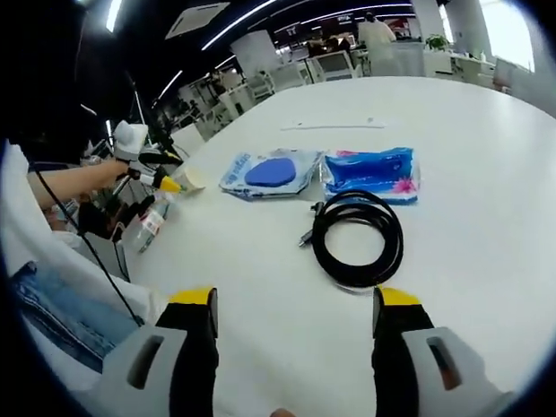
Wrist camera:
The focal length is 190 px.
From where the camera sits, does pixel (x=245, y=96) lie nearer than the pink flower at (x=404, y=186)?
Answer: No
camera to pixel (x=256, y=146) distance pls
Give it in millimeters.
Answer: I'd estimate 493mm.
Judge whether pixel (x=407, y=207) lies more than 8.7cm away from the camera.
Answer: Yes
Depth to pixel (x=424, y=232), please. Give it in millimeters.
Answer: About 162mm.
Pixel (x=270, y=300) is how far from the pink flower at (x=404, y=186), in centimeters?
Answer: That's roughly 21.8cm.
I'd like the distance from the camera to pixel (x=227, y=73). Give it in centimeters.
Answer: Somewhere near 390.6cm.
